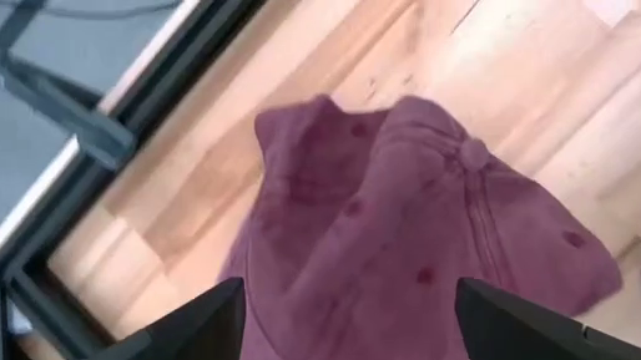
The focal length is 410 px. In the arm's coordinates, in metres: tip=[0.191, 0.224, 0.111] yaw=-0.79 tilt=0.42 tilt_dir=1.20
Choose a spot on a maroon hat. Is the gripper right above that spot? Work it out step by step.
Maroon hat: pixel (415, 249)
Going straight down, the gripper lands at: (369, 277)
Offset right in the picture ≈ 0.021 m
Offset up in the picture ≈ 0.011 m
Picture right, in the arm's axes = (cos(yaw), sin(yaw)) = (cos(-0.79), sin(-0.79)) = (0.704, -0.710)
Picture up, in the arm's axes = (-sin(yaw), cos(yaw)) = (0.710, 0.704)
Move = offset right · picture right + offset up · picture up = 0.021 · (0.704, -0.710) + 0.011 · (0.710, 0.704) = (0.023, -0.007) m
Goal = tip + move = (0.191, 0.224) + (0.023, -0.007) = (0.214, 0.217) m
Length of the move = √(0.023² + (-0.007)²) = 0.024 m
Lined up (within 0.02 m)? 0.024 ≥ 0.02, so no
